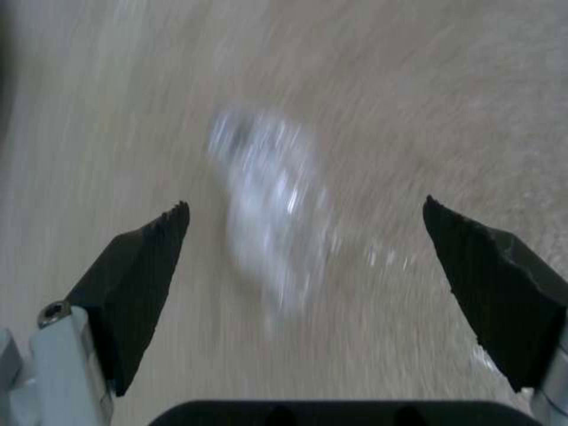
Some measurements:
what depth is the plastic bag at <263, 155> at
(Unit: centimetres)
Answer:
26.5
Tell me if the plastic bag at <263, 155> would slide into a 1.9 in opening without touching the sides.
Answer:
No.
